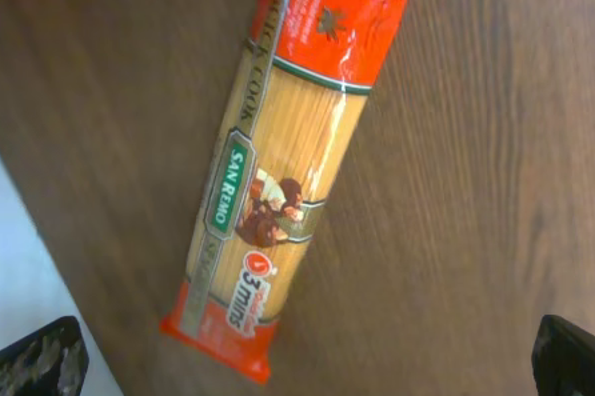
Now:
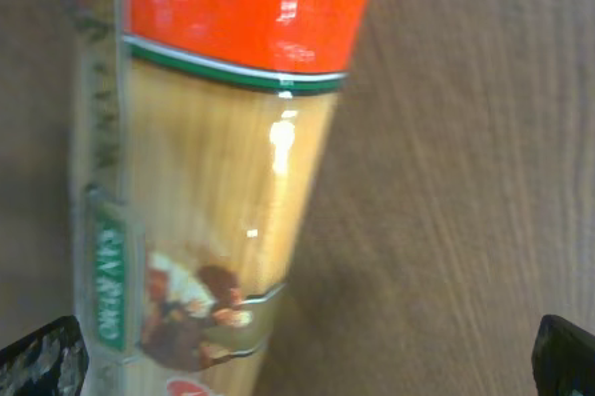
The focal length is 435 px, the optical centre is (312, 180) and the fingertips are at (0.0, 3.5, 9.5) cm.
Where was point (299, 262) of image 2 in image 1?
[335, 194]
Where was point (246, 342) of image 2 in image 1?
[298, 232]
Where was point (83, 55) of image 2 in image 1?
[250, 62]
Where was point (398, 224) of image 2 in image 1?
[395, 180]
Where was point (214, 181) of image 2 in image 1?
[299, 132]
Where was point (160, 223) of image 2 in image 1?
[266, 152]
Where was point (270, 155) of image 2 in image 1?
[330, 120]
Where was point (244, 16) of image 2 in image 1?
[329, 54]
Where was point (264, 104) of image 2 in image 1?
[333, 95]
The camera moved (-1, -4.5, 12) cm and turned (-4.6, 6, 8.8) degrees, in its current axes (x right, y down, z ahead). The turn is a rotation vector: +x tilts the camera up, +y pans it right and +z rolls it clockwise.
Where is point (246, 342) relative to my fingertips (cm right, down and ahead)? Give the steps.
Match in image 1: (298, 232)
Lens distortion: small
With the camera's turn undone = (298, 232) rotated by (4.6, -6, -8.8) degrees = (258, 202)
Parallax in y = 202 - 342 = -140 px
Pixels from centre = 202 - 180 = 22 px
Depth = (focal length · move down - pixels from centre · move ahead) / parallax = (435 · (-4.5) - 22 · 12) / (-140) = (-1957.5 - 264) / (-140) = -2221.5 / (-140) = 15.9 cm
Right of the camera = (x - centre x) · depth / focal length = (246 - 312) · 15.9 / 435 = -2.4 cm
Down from the camera = (y - centre y) · depth / focal length = (342 - 180) · 15.9 / 435 = 5.9 cm
From the fingertips = (right, down, depth) - fingertips = (-2.4, 5.9, 15.9) - (0.0, 3.5, 9.5) = (-2.4, 2.4, 6.4) cm
If I closed now, would that point be between the fingertips? no
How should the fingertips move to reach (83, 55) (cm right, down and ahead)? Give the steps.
Match in image 1: (250, 62)
Lens distortion: small
With the camera's turn undone = (250, 62) rotated by (4.6, -6, -8.8) degrees = (179, 36)
Parallax in x = 179 - 83 = 96 px
Pixels from centre = 179 - 312 = -133 px
Depth = (focal length · move right - pixels from centre · move ahead) / parallax = (435 · (-1) - (-133) · 12) / 96 = (-435 - (-1596)) / 96 = 1161 / 96 = 12.1 cm
Right of the camera = (x - centre x) · depth / focal length = (83 - 312) · 12.1 / 435 = -6.4 cm
Down from the camera = (y - centre y) · depth / focal length = (55 - 180) · 12.1 / 435 = -3.5 cm
From the fingertips = (right, down, depth) - fingertips = (-6.4, -3.5, 12.1) - (0.0, 3.5, 9.5) = (-6.4, -7.0, 2.6) cm
If I closed now, would that point be between the fingertips? no
